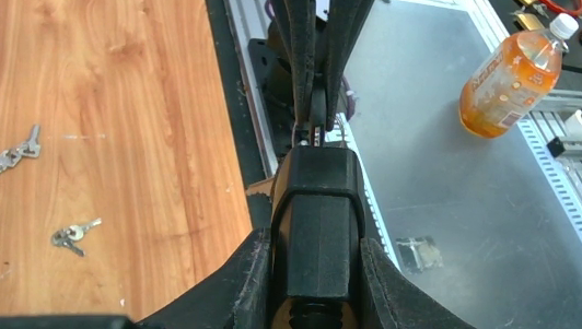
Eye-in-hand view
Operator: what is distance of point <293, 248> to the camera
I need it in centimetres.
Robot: 11.7 centimetres.
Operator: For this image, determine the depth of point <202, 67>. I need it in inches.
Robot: 24.9 inches.
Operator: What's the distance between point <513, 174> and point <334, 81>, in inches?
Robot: 24.8 inches.
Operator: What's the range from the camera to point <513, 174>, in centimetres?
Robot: 71.4 centimetres.
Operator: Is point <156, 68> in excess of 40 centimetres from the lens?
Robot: Yes.
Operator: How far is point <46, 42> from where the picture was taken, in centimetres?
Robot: 57.6 centimetres.
